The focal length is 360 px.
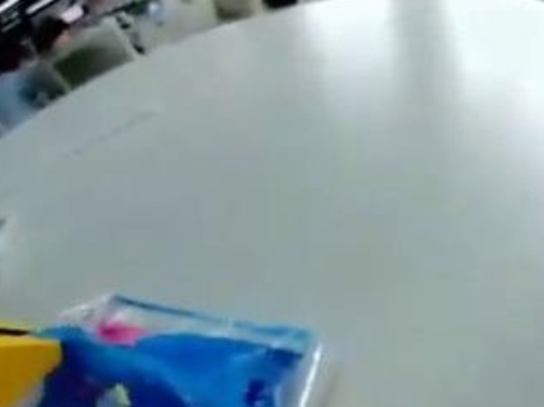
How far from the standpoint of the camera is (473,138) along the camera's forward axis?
25.6 centimetres

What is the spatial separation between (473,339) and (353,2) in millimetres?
1015

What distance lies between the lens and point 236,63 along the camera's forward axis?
0.55 meters

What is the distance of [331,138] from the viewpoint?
0.947 feet

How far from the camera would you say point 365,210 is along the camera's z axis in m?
0.21

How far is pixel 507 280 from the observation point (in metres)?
0.15

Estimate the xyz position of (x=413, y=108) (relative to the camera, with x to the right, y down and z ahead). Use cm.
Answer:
(12.9, -9.3, 31.0)

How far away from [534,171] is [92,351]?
11.62 inches

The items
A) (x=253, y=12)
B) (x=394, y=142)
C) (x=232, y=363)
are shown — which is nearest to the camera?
(x=232, y=363)

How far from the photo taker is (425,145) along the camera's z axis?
0.846 ft

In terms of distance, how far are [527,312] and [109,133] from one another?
0.48m

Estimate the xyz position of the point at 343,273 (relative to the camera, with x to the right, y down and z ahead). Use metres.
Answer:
(0.037, 0.035, 0.180)

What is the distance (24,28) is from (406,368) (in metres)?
3.54

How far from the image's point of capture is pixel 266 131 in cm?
32.3

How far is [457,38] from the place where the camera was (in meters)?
0.50

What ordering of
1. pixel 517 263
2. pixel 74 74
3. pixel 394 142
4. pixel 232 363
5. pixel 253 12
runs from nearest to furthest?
pixel 232 363 < pixel 517 263 < pixel 394 142 < pixel 74 74 < pixel 253 12

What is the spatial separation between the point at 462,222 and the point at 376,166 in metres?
0.08

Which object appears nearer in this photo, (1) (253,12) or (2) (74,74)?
(2) (74,74)

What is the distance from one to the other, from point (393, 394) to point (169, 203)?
0.21 m

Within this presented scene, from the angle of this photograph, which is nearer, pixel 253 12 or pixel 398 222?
pixel 398 222

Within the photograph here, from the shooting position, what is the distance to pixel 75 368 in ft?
0.42

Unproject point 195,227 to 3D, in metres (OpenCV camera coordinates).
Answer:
(-0.051, 0.015, 0.237)

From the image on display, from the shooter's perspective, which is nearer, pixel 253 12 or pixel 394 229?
pixel 394 229
